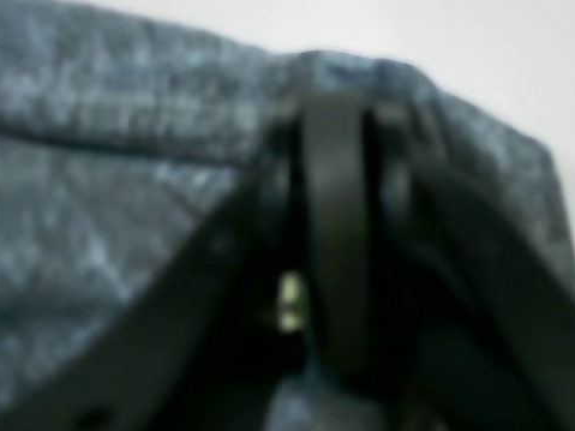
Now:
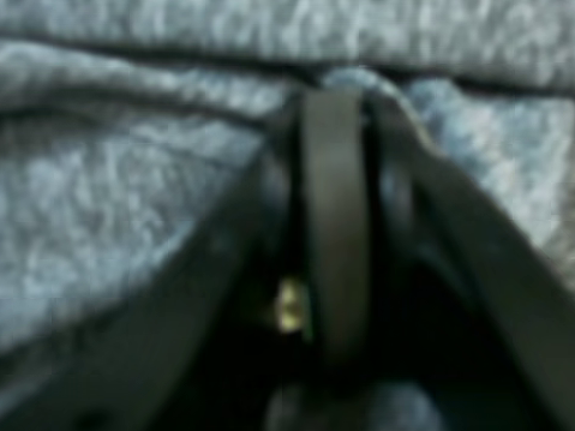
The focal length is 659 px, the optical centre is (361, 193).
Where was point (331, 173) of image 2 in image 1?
moved
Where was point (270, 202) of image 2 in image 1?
on the gripper
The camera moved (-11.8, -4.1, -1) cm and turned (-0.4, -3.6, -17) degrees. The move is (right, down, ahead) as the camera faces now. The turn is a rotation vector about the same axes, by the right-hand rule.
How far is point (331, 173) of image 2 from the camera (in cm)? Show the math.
Same point in image 1: it moved, so can't triangulate
Depth ≈ 9.5 cm
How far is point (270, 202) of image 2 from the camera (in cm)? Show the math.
Same point in image 1: it moves with the camera, so can't triangulate
Depth ≈ 9.1 cm
